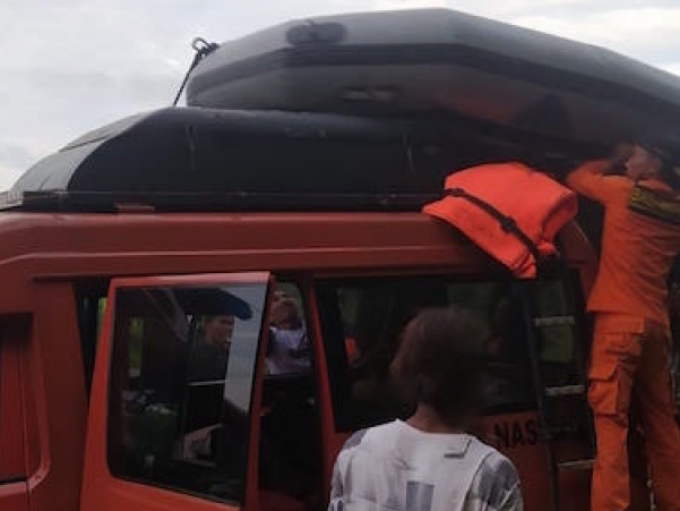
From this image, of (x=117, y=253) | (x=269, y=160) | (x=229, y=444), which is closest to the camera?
(x=229, y=444)

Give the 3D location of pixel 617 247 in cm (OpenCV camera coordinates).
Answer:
(116, -3, 478)

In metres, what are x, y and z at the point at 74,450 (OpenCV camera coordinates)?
(-0.87, 0.64, 3.74)

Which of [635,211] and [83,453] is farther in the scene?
[635,211]

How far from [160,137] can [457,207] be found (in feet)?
3.94

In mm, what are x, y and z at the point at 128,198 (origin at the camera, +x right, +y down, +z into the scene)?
(-767, -206, 4132)

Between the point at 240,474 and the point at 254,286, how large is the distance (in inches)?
21.4

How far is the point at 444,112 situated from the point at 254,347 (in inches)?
80.6

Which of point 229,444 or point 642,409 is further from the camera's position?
point 642,409

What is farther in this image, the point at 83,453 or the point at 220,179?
the point at 220,179

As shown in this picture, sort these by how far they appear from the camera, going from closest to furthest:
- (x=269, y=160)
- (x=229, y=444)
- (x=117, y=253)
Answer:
(x=229, y=444)
(x=117, y=253)
(x=269, y=160)

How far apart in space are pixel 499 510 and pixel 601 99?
2.91 meters

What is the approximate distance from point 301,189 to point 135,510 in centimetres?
163

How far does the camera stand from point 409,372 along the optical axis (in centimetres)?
254

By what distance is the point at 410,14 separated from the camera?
4838 millimetres

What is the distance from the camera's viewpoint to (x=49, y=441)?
146 inches

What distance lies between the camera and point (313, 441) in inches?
172

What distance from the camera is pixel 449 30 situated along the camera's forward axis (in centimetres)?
471

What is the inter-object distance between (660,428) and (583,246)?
831mm

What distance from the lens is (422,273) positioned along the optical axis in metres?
4.42

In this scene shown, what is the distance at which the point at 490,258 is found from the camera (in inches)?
180

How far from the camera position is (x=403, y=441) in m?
2.54

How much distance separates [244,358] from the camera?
10.9ft
